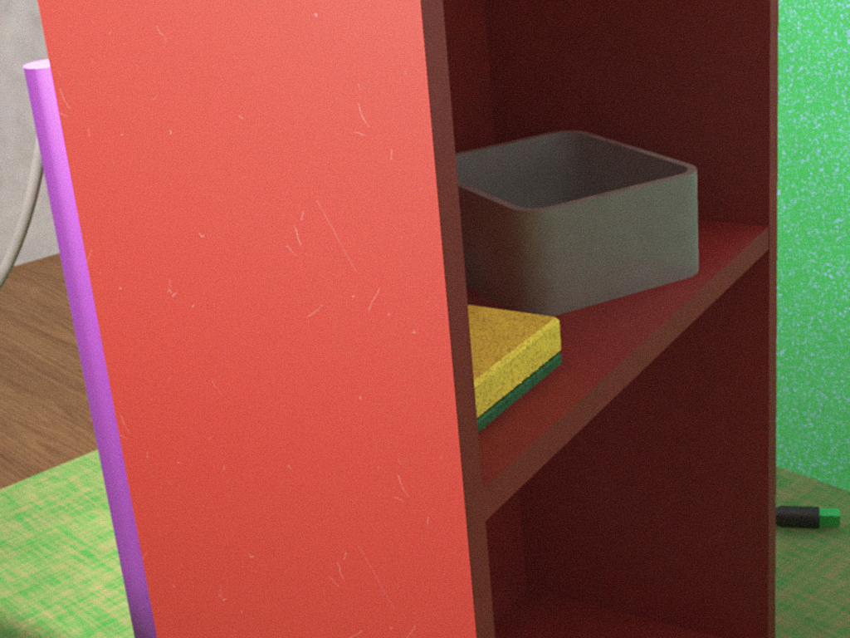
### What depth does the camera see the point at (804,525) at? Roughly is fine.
Depth: 1.09 metres.

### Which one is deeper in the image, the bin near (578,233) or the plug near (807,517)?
My answer is the plug.

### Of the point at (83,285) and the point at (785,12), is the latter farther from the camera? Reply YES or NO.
YES

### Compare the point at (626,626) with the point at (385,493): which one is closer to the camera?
Going with the point at (385,493).

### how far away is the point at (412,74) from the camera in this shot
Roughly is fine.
0.48 metres.

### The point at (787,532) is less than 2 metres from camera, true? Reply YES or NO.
YES

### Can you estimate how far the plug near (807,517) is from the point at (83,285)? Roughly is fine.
The distance is about 0.59 metres.

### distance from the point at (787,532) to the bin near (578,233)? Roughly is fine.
About 0.49 metres, straight-line.

